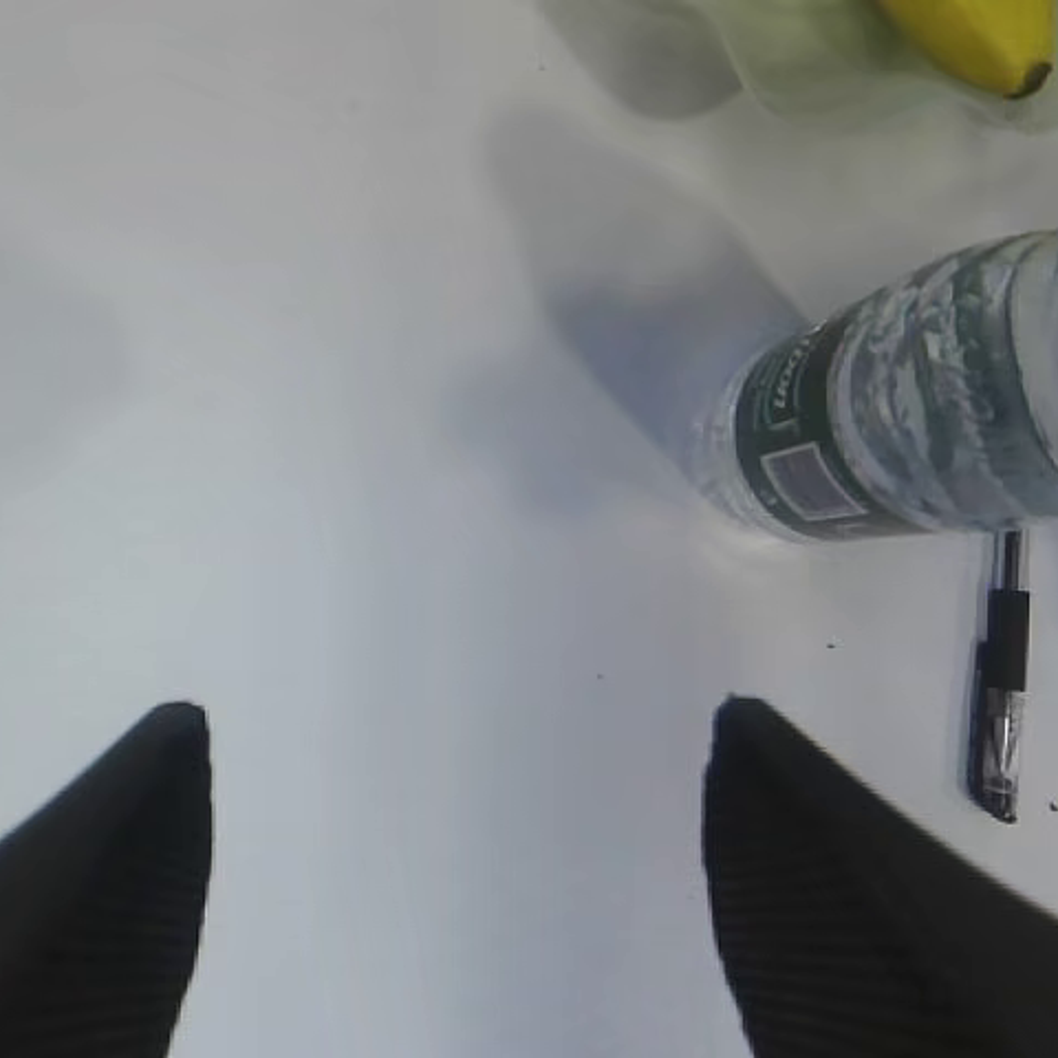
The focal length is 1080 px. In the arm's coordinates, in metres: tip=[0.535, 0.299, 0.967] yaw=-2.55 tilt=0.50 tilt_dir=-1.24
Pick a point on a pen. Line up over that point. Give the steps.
Pen: pixel (999, 688)
Going straight down, the gripper lands at: (352, 684)
Offset right in the image ≈ 0.192 m
Offset up in the image ≈ 0.000 m
Image right, in the arm's axes = (cos(yaw), sin(yaw)) = (cos(-2.55), sin(-2.55)) = (-0.830, -0.558)
Image up, in the arm's axes = (-sin(yaw), cos(yaw)) = (0.558, -0.830)
Move = offset right * image right + offset up * image up = 0.192 * (-0.830, -0.558) + 0.000 * (0.558, -0.830) = (-0.159, -0.107) m
Goal = tip + move = (0.535, 0.299) + (-0.159, -0.107) = (0.376, 0.192) m
Distance to move = sqrt((-0.159)^2 + (-0.107)^2) = 0.192 m
Lined up already (within 0.02 m)? 0.192 >= 0.02, so no
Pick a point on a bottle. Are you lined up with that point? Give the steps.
Bottle: pixel (970, 397)
Going straight down, the gripper lands at: (352, 684)
Offset right in the image ≈ 0.108 m
Offset up in the image ≈ 0.061 m
Image right, in the arm's axes = (cos(yaw), sin(yaw)) = (cos(-2.55), sin(-2.55)) = (-0.830, -0.558)
Image up, in the arm's axes = (-sin(yaw), cos(yaw)) = (0.558, -0.830)
Move = offset right * image right + offset up * image up = 0.108 * (-0.830, -0.558) + 0.061 * (0.558, -0.830) = (-0.056, -0.111) m
Goal = tip + move = (0.535, 0.299) + (-0.056, -0.111) = (0.479, 0.188) m
Distance to move = sqrt((-0.056)^2 + (-0.111)^2) = 0.124 m
Lined up (within 0.02 m)? 0.124 >= 0.02, so no
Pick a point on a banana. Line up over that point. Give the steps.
Banana: pixel (995, 45)
Going straight down, the gripper lands at: (352, 684)
Offset right in the image ≈ 0.166 m
Offset up in the image ≈ 0.173 m
Image right, in the arm's axes = (cos(yaw), sin(yaw)) = (cos(-2.55), sin(-2.55)) = (-0.830, -0.558)
Image up, in the arm's axes = (-sin(yaw), cos(yaw)) = (0.558, -0.830)
Move = offset right * image right + offset up * image up = 0.166 * (-0.830, -0.558) + 0.173 * (0.558, -0.830) = (-0.041, -0.236) m
Goal = tip + move = (0.535, 0.299) + (-0.041, -0.236) = (0.494, 0.063) m
Distance to move = sqrt((-0.041)^2 + (-0.236)^2) = 0.240 m
Lined up already (within 0.02 m)? 0.240 >= 0.02, so no
